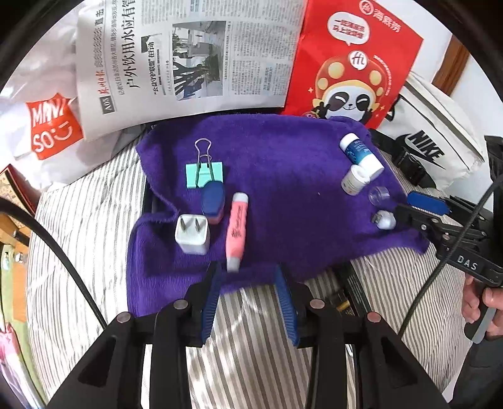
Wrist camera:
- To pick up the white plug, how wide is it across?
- 3.0 centimeters.
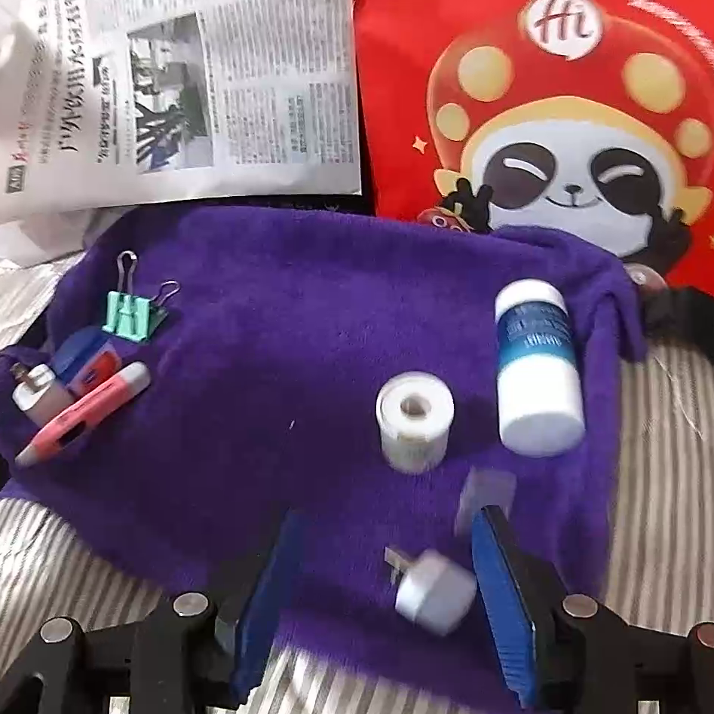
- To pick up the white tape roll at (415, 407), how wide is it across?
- 2.8 centimeters.
